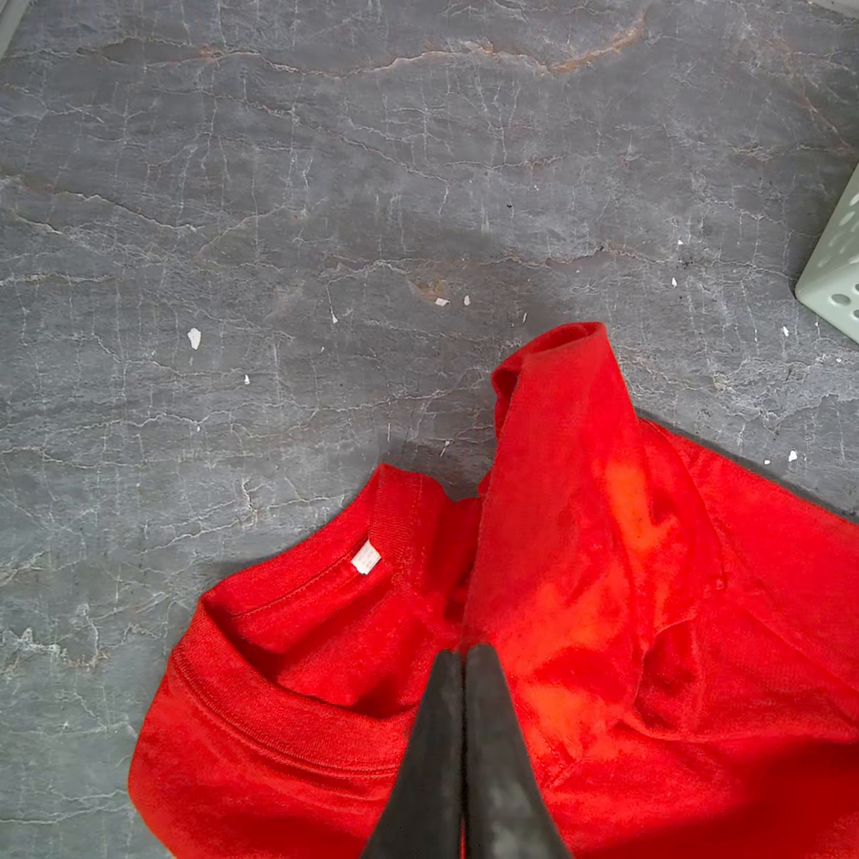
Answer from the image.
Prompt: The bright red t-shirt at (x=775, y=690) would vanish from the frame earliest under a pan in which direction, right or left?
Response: left

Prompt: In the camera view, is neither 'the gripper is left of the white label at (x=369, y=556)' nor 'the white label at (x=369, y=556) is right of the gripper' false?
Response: no

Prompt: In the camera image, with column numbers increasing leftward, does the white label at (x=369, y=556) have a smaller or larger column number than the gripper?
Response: larger

